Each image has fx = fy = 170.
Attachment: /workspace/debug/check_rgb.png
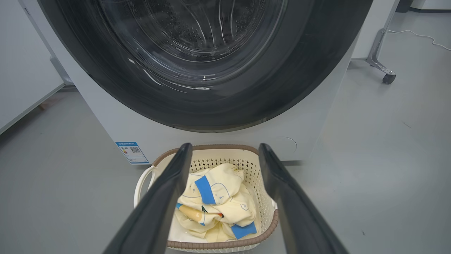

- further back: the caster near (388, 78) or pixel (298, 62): the caster near (388, 78)
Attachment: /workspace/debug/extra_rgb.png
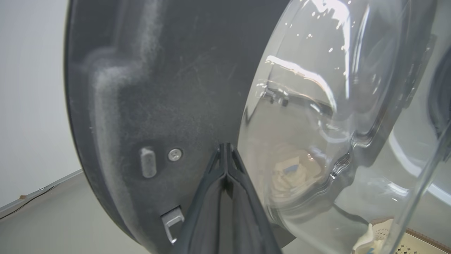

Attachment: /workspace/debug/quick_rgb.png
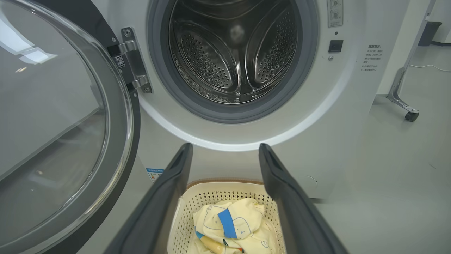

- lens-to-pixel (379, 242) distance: 17 inches
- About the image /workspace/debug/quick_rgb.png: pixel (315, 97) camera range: 14 inches
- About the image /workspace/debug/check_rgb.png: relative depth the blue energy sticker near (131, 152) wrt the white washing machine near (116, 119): 3 inches
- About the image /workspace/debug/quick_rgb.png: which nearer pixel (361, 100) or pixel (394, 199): pixel (361, 100)
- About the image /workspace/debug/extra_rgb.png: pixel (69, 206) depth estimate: 18 inches
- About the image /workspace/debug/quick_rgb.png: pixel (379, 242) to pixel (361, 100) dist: 16 inches
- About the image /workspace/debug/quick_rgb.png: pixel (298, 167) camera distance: 18 inches
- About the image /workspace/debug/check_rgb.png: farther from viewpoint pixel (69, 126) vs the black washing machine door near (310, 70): pixel (69, 126)
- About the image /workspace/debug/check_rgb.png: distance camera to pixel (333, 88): 14 inches
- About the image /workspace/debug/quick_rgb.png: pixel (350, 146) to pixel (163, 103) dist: 18 inches
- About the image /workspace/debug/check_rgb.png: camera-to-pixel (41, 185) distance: 23 inches
